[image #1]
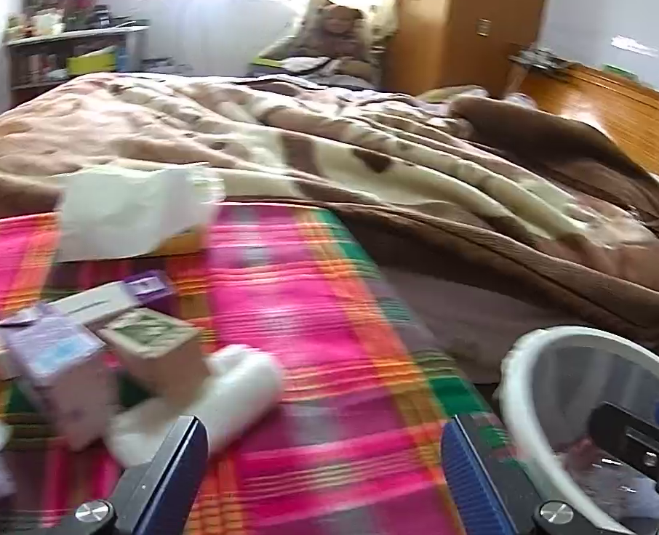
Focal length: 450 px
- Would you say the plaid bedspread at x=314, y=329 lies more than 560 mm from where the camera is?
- No.
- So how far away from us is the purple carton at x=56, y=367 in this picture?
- 174 mm.
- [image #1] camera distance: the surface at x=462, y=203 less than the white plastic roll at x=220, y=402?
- No.
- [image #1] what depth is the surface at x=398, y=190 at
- 740 mm.
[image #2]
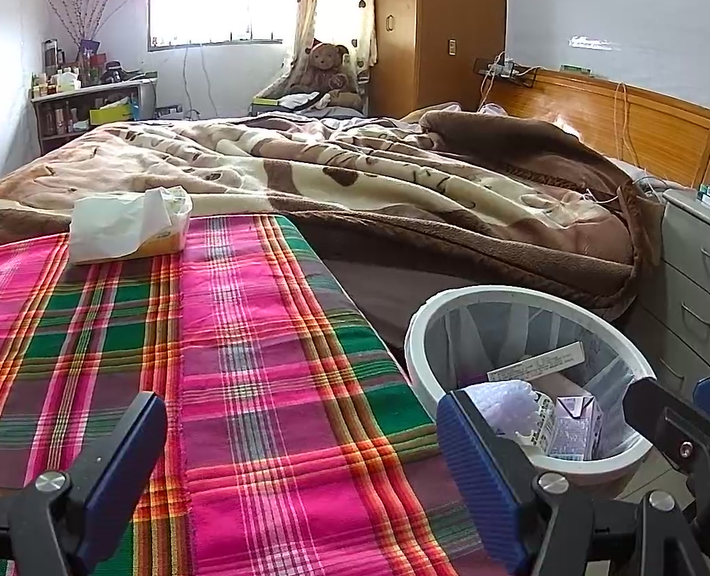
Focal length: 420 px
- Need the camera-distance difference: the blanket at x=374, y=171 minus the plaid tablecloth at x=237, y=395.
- 628 mm.
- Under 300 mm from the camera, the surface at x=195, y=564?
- Yes.
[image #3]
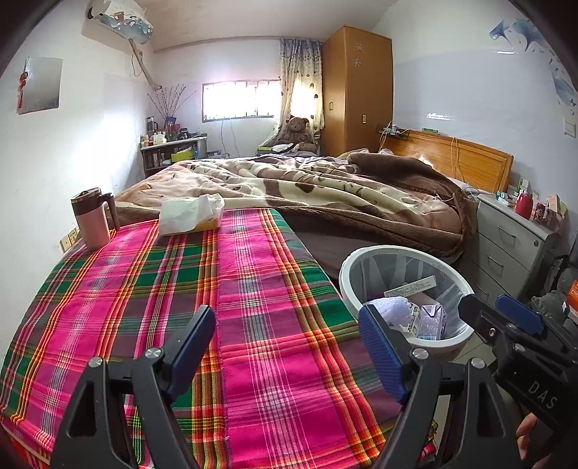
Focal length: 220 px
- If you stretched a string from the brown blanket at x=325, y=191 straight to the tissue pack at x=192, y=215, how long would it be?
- 520 mm.
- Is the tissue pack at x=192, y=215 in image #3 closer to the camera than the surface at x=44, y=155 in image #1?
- Yes.
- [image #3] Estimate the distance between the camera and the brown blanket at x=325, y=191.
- 794 mm.
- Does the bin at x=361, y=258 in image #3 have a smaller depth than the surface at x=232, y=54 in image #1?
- Yes.
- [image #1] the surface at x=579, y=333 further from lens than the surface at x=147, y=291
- Yes.
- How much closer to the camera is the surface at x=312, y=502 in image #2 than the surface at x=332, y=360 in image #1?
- 85 mm.
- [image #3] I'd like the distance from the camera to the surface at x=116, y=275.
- 310 mm.
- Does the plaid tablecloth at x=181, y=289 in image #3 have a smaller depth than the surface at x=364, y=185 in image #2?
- Yes.
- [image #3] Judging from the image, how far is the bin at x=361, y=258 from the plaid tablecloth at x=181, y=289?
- 299 mm.
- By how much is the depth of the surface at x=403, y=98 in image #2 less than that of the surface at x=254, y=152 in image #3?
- 420 mm.
